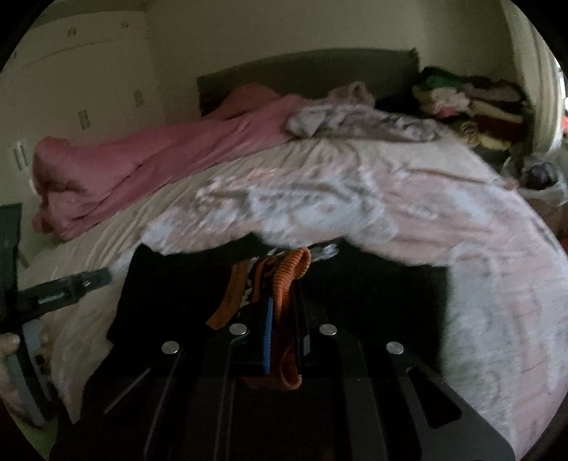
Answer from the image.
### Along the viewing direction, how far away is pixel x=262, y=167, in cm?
66.8

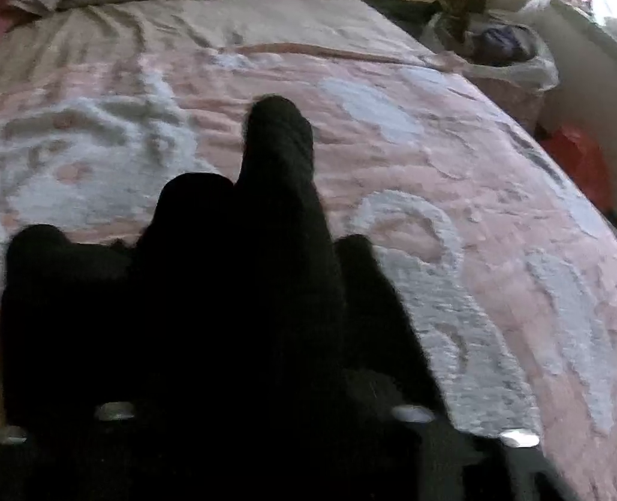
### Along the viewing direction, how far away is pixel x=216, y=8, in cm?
56.9

